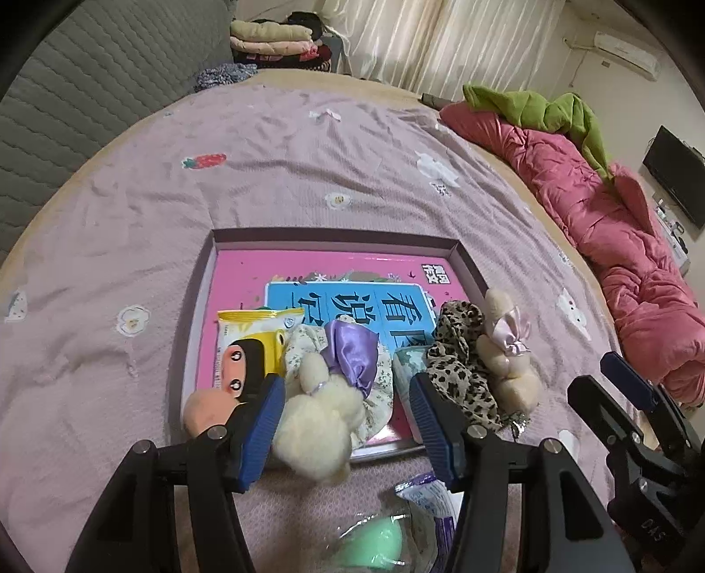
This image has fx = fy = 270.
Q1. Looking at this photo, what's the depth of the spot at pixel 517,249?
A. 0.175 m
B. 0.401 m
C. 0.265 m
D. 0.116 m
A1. B

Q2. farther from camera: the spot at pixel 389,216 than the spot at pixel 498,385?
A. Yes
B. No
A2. A

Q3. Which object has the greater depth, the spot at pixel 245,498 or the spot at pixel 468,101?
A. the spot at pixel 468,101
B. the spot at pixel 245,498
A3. A

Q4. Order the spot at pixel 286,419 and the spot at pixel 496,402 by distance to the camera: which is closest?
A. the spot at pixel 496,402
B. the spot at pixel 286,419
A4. B

